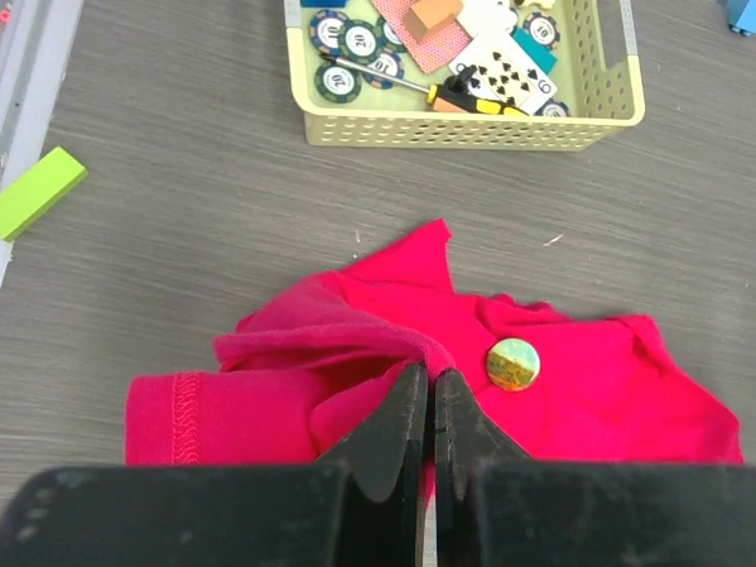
Laying a cloth over one half of the frame, right or left, which half leaves the green block at column 29, row 193 covered? Answer: Left
If the image is split into two equal columns numbered 0 and 1 from the left, which holds the garment at column 608, row 399, column 1 or column 0? Answer: Column 1
